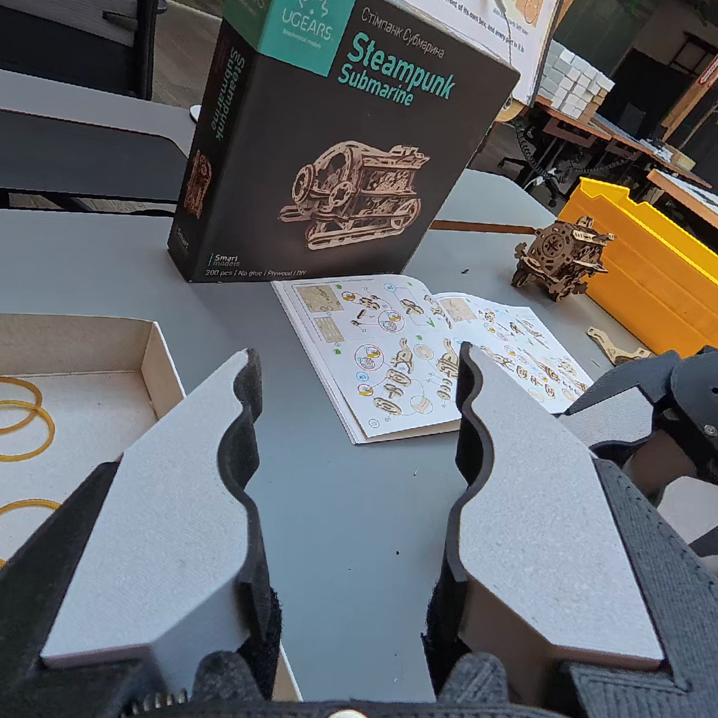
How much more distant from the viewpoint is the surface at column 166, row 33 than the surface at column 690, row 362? 288.3 centimeters
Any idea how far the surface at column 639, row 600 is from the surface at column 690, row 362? 23.0 centimeters
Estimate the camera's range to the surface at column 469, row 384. 11.9 centimeters
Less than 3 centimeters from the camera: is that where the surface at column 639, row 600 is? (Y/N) N
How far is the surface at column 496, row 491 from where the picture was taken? 8.3 centimeters
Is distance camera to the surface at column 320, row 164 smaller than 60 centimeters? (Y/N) Y
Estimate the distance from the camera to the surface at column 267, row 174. 28.3 centimeters
